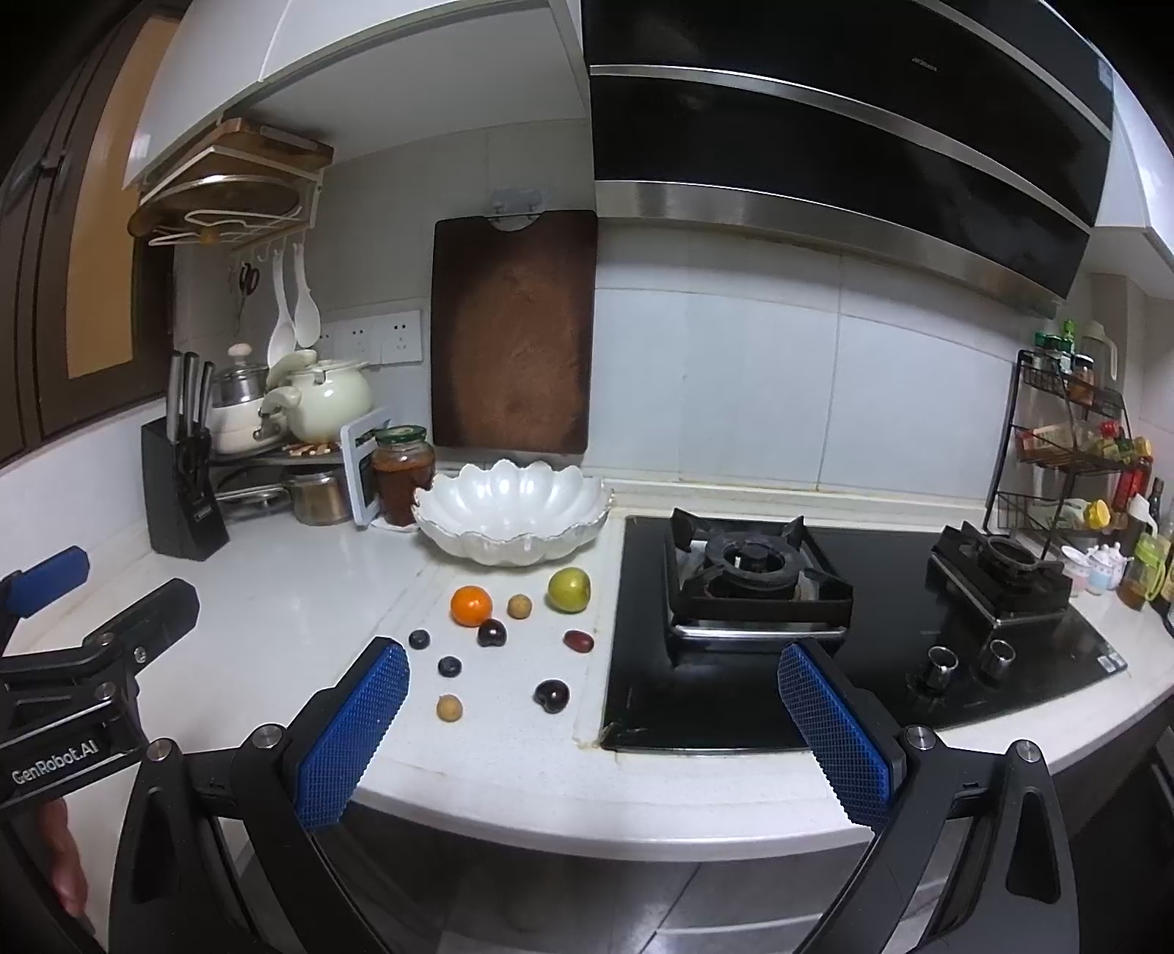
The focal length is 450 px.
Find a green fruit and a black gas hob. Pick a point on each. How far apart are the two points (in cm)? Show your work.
Green fruit: at (569, 589), depth ≈ 47.4 cm
Black gas hob: at (764, 580), depth ≈ 47.0 cm
Offset across the image ≈ 21.3 cm
Depth offset = 47.4 - 47.0 = 0.4 cm
Straight-line distance = √(offset across the image² + depth offset²) = √(21.3² + 0.4²) = 21.3 cm
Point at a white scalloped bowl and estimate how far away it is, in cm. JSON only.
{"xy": [512, 514], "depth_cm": 71.1}
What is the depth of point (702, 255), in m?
0.614
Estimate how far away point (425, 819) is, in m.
0.262
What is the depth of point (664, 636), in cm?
45.1
